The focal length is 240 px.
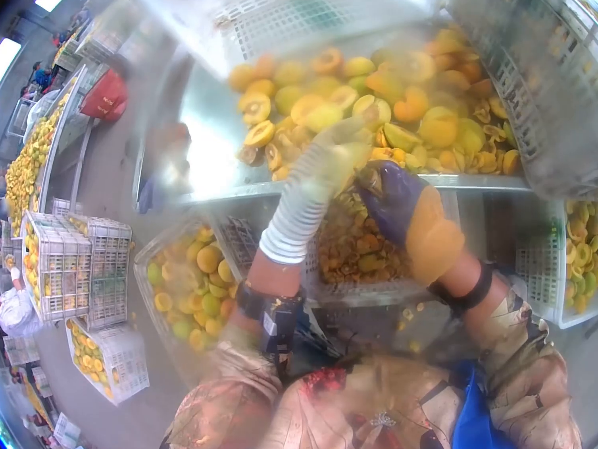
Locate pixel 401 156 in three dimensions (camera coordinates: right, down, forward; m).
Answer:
(0.140, -0.096, 0.305)

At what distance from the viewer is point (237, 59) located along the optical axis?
45.5 cm

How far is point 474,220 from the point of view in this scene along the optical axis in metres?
0.698

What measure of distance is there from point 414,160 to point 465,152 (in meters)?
0.099

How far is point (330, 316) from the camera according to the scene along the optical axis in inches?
28.99

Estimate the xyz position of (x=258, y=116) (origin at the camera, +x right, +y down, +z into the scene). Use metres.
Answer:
(-0.073, -0.191, 0.398)

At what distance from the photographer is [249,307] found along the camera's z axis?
26.2 cm

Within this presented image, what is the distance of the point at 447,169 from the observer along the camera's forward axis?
0.987 feet

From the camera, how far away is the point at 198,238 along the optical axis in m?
0.630

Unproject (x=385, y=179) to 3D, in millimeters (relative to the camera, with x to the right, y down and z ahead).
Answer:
(91, -48, 244)

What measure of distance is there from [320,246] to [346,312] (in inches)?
9.34

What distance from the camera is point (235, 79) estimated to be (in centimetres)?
41.3

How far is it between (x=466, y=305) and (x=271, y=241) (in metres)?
0.239

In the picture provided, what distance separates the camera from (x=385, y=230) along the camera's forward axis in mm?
254

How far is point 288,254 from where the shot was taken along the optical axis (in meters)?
0.249
